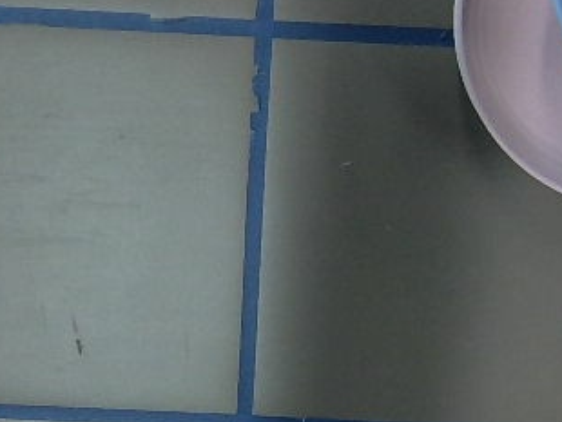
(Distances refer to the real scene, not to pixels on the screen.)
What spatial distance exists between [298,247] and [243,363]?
0.266ft

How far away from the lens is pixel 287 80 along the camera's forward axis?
48.4 centimetres

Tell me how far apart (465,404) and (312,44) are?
241 mm

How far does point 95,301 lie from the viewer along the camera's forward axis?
51.0 centimetres

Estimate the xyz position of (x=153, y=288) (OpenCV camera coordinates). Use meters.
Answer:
(-0.078, 0.047, 0.509)

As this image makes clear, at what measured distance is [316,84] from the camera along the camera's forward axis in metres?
0.484

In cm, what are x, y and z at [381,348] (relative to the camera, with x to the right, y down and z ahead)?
(6.2, 8.5, 51.6)

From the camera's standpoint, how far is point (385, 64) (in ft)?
1.582

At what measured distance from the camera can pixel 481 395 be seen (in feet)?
1.713

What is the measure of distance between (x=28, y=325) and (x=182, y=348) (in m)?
0.095

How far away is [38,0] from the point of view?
47.4 centimetres

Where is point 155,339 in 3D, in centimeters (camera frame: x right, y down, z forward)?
(-7.8, 7.9, 51.5)

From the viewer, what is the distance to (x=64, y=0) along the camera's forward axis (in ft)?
1.556

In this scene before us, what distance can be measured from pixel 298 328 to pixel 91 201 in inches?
5.77

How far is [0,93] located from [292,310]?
214 mm

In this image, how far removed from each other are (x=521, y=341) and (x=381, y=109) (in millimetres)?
167

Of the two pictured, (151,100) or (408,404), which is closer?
(151,100)

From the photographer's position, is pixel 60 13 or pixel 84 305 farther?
pixel 84 305

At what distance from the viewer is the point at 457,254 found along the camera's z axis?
1.655 ft

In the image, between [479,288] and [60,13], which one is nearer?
[60,13]

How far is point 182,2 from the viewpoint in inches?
18.69
